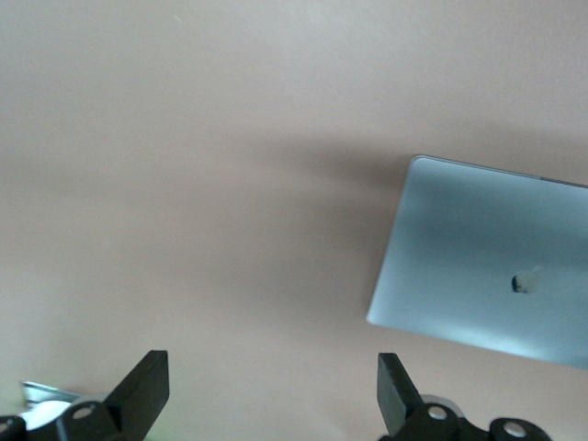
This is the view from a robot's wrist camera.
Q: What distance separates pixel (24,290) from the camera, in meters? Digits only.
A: 0.505
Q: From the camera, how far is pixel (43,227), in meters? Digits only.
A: 0.457
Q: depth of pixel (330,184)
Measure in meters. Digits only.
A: 0.381
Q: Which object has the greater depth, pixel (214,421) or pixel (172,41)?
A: pixel (214,421)
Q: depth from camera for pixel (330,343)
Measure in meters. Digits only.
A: 0.463
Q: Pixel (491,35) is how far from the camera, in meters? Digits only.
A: 0.308
